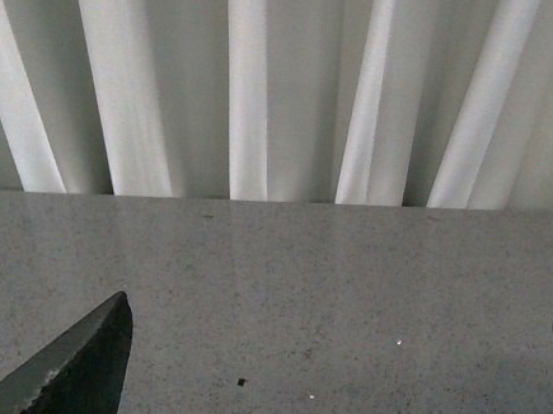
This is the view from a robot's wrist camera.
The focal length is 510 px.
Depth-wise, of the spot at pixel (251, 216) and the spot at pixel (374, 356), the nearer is the spot at pixel (374, 356).
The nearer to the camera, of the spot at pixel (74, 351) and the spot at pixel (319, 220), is the spot at pixel (74, 351).
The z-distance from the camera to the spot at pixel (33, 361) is 7.8 cm.
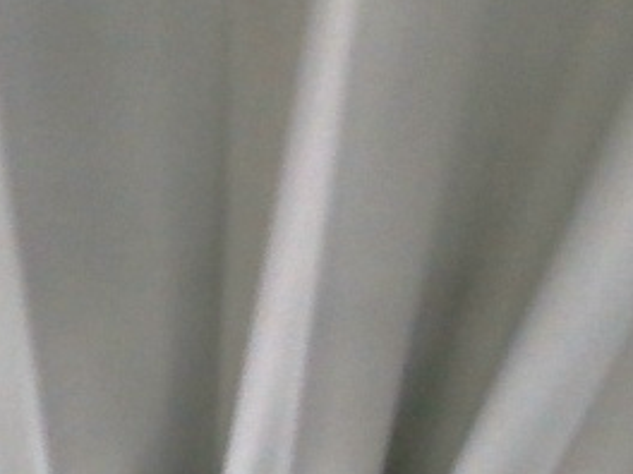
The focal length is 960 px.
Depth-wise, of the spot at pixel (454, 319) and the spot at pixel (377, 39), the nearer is the spot at pixel (377, 39).
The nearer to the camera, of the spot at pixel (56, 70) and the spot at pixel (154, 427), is the spot at pixel (56, 70).
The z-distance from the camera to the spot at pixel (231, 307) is 44.2 cm.
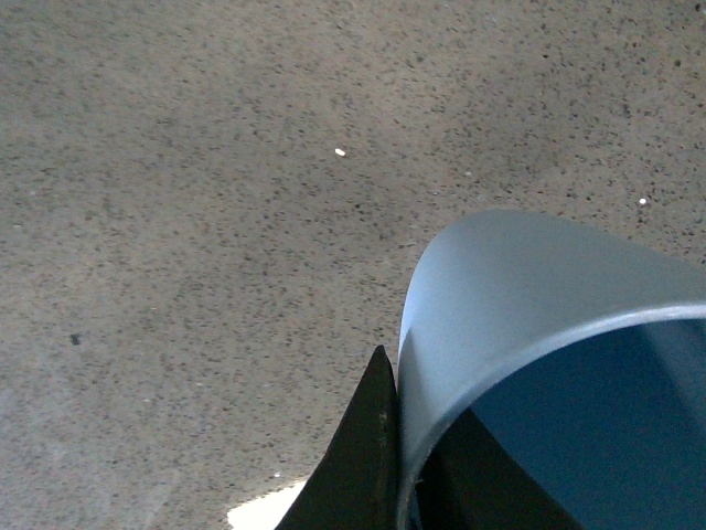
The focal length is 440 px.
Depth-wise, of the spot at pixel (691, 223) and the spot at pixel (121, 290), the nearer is the spot at pixel (691, 223).
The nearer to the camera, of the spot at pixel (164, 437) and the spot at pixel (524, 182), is the spot at pixel (524, 182).
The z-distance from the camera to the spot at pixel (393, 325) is 25.1 cm.
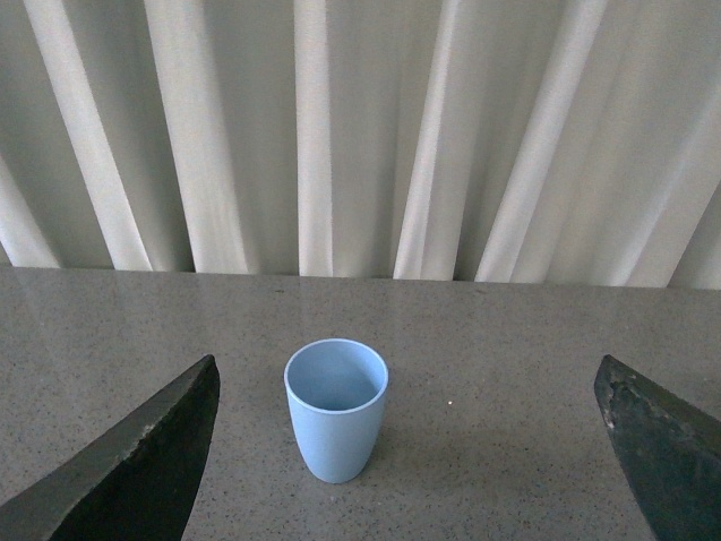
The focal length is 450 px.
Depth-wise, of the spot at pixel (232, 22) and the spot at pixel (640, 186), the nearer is the spot at pixel (232, 22).
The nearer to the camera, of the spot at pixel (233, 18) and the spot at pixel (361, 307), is the spot at pixel (233, 18).
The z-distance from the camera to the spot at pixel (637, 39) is 48.8 cm.
